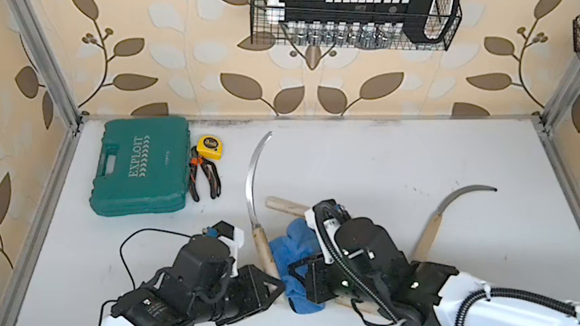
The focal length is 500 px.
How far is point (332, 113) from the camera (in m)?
1.260
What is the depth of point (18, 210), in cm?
103.9
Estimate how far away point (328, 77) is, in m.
1.177
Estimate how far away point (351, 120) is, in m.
1.240
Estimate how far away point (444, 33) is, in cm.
89.5
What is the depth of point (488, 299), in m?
0.556
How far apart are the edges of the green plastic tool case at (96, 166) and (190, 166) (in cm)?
21.2
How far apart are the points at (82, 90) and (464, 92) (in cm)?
92.1
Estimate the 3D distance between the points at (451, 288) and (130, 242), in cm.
45.1
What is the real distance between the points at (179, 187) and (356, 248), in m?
0.518
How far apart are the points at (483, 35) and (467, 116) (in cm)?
23.8
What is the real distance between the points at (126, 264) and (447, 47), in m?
0.662
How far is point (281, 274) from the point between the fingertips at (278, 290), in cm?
2.5
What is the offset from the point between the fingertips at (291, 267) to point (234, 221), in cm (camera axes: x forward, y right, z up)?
-5.1, -9.0, 8.1
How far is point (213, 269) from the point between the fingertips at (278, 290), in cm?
20.3
